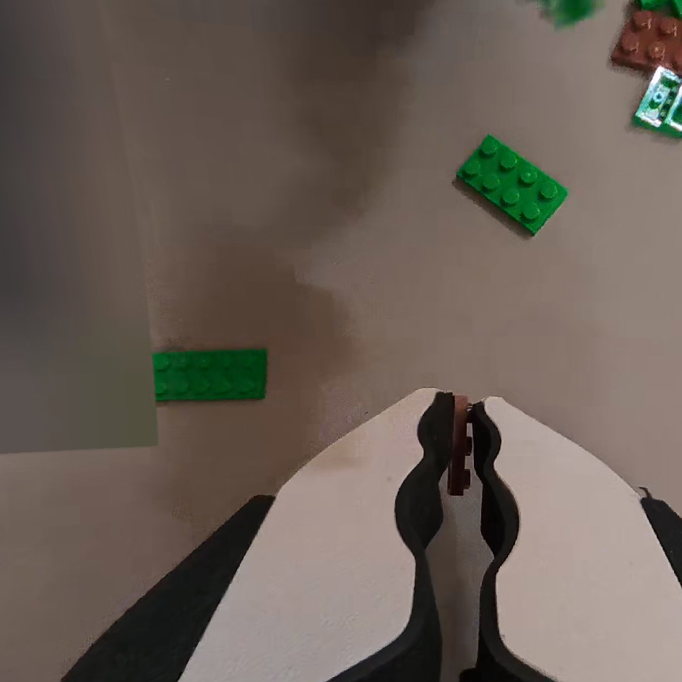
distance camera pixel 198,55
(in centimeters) Approx. 24.7 centimeters
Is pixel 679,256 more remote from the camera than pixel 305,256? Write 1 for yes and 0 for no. 0
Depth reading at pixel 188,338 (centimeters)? Approx. 21.7 centimeters
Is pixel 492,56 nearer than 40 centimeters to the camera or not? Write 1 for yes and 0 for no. 1
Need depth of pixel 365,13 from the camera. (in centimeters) Approx. 22.3 centimeters
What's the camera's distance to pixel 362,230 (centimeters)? Approx. 20.1 centimeters
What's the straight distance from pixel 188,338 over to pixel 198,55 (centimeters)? Approx. 10.5 centimeters
